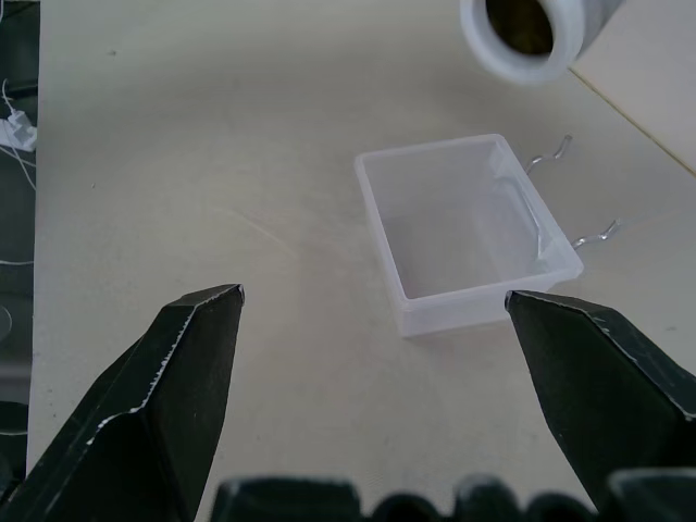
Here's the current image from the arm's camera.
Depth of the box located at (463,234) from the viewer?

9.0 in

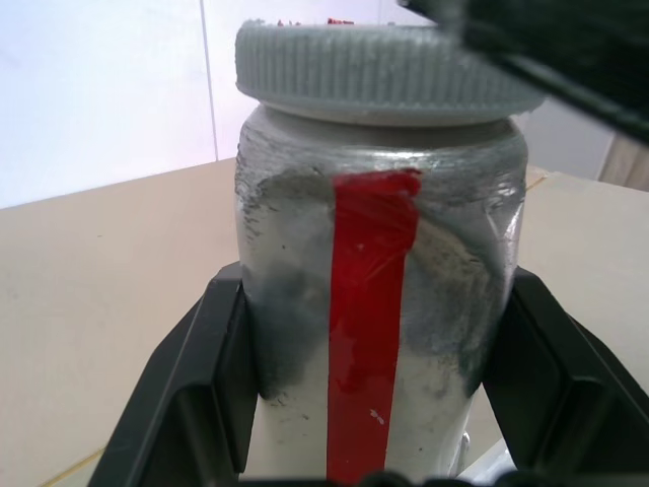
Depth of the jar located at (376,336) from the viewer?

2.5 in

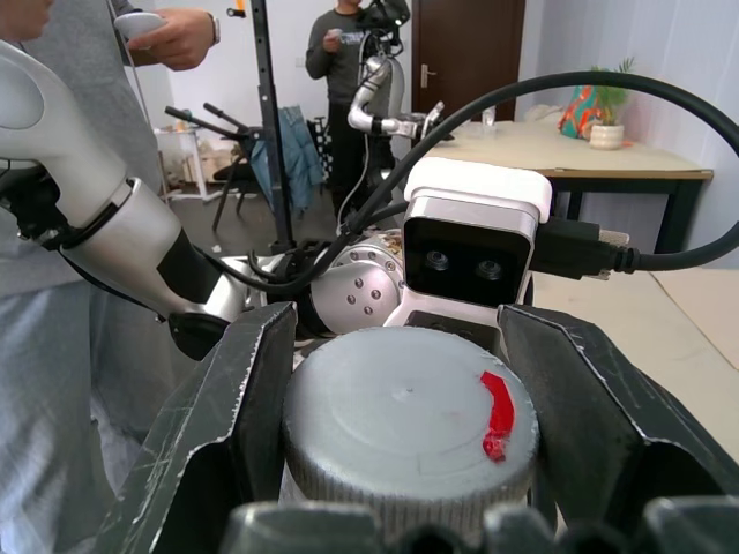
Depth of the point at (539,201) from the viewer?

5.8 in

